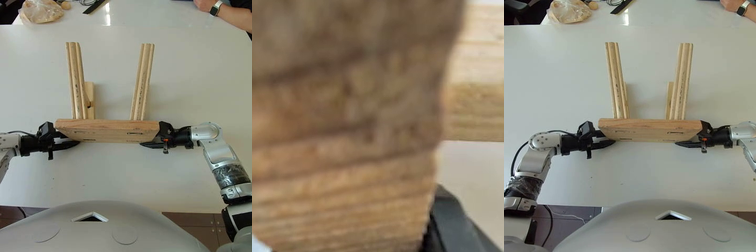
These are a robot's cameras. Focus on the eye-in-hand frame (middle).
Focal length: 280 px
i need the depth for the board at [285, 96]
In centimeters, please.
3.7 centimeters

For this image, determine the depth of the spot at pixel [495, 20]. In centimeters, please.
9.5 centimeters

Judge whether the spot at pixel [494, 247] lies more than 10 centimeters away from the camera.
no

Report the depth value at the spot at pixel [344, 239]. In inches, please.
2.3 inches

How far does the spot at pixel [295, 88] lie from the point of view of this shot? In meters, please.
0.037 meters

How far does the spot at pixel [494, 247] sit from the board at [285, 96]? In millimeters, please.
53 millimeters

